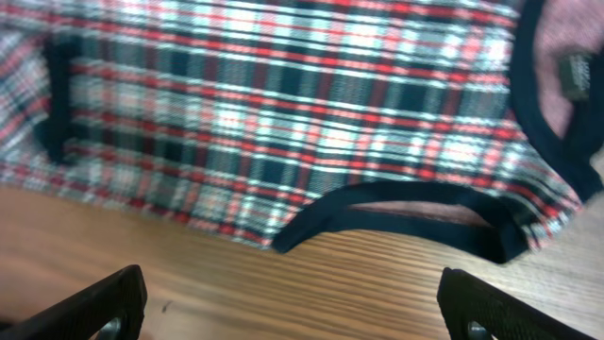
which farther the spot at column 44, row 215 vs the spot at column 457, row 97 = the spot at column 44, row 215
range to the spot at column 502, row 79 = 7.8in
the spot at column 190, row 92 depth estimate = 9.6in
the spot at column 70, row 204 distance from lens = 12.1in
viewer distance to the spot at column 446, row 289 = 3.6in
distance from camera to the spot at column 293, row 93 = 9.0in
